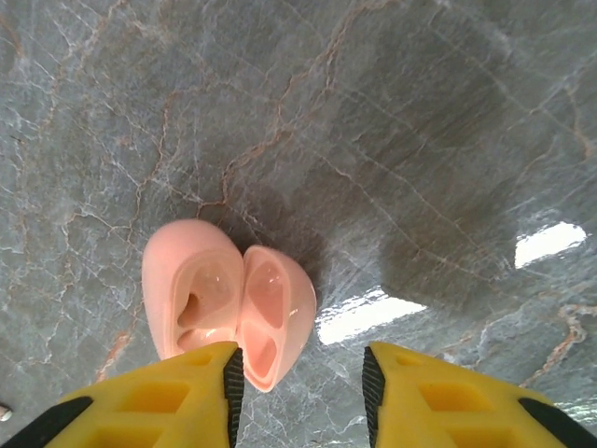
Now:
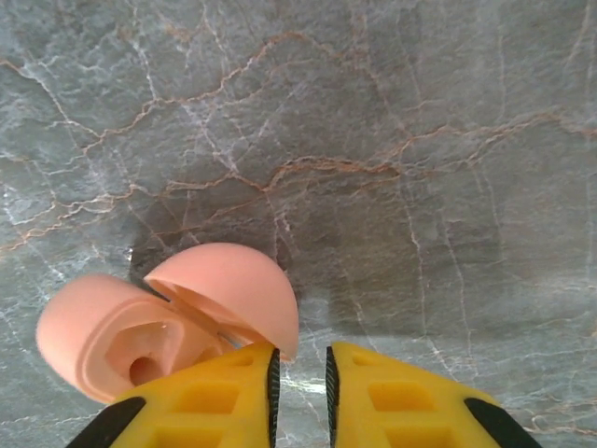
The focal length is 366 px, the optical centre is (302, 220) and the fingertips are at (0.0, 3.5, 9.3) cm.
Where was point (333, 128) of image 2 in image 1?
[230, 133]
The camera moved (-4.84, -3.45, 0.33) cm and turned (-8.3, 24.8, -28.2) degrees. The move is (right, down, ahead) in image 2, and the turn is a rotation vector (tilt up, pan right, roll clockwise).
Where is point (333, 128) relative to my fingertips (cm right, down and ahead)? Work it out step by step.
Match in image 1: (230, 133)
Lens distortion: small
Corrected for the turn = (230, 133) rotated by (8.3, -24.8, 28.2) degrees = (117, -20)
Disparity in x = 117 − 333 = -216 px
Pixels from centre = 117 − 302 = -185 px
Depth = (focal length × move right − pixels from centre × move ahead) ÷ disparity = (366 × (-4.84) − (-185) × 0.33) ÷ (-216) = (-1771.44 − (-61.05)) ÷ (-216) = -1710.39 ÷ (-216) = 7.9 cm
Right of the camera = (x − centre x) × depth ÷ focal length = (333 − 302) × 7.9 ÷ 366 = 0.7 cm
Down from the camera = (y − centre y) × depth ÷ focal length = (128 − 220) × 7.9 ÷ 366 = -2.0 cm
Offset = (right, down, depth) − fingertips = (0.7, -2.0, 7.9) − (0.0, 3.5, 9.3) = (0.7, -5.5, -1.4) cm
Would closing now pinch that exact spot? no
